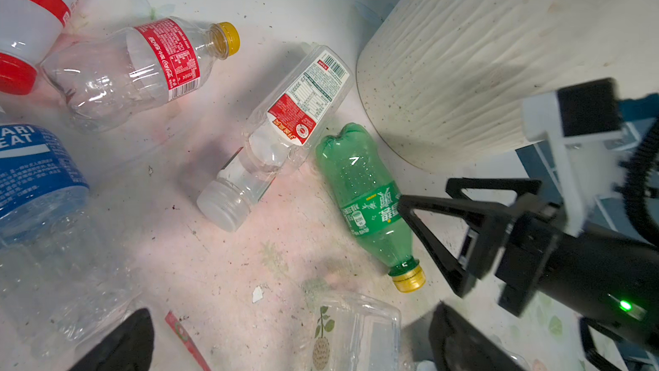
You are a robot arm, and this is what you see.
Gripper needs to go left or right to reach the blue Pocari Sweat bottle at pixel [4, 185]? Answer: Should be left.
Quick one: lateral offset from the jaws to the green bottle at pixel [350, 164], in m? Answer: Probably 0.059 m right.
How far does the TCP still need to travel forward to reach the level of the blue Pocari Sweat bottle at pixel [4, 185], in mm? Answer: 66 mm along the approach axis.
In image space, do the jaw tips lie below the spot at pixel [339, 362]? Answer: No.
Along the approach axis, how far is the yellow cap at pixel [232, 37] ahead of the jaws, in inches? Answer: 9.2 in along the approach axis.
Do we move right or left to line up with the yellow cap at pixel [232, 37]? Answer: That's left.
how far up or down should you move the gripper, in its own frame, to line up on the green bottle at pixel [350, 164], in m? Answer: It's 0.055 m down in the gripper's frame.
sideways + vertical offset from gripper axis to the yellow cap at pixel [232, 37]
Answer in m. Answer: Go 0.059 m left and 0.054 m up.
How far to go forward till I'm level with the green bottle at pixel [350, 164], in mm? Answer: Close to 188 mm.
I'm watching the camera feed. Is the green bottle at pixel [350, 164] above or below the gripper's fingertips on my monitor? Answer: In the frame, the green bottle at pixel [350, 164] is above the gripper's fingertips.
